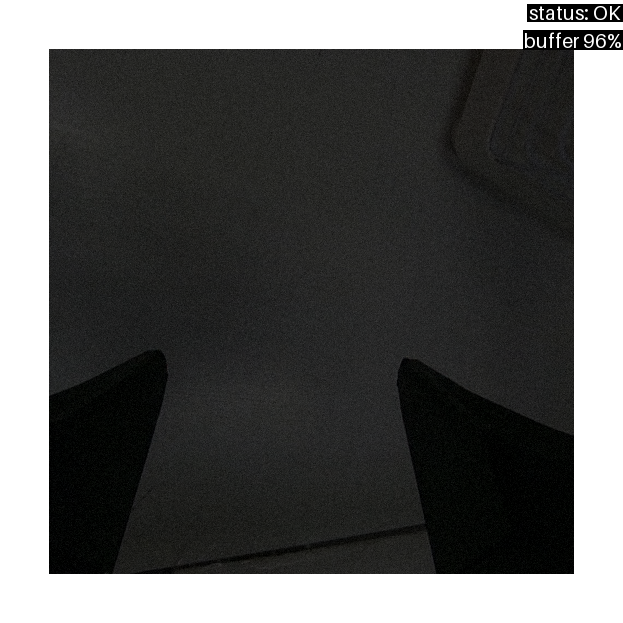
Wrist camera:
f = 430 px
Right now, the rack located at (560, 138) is 32.8 centimetres from the gripper tips.
